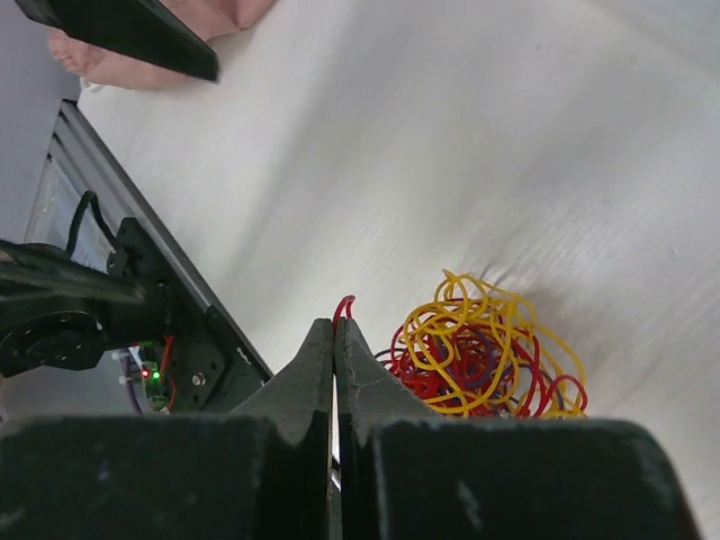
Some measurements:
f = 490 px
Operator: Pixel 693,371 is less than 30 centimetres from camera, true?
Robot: Yep
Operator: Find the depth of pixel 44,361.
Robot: About 33.1 centimetres
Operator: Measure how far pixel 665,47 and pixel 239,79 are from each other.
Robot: About 28.1 centimetres
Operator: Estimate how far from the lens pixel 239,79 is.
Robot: About 37.2 centimetres
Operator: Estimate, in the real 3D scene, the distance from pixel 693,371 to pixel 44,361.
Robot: About 38.4 centimetres
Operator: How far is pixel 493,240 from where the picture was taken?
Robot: About 25.8 centimetres
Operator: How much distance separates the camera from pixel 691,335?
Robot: About 20.9 centimetres
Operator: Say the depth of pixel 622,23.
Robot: About 22.0 centimetres
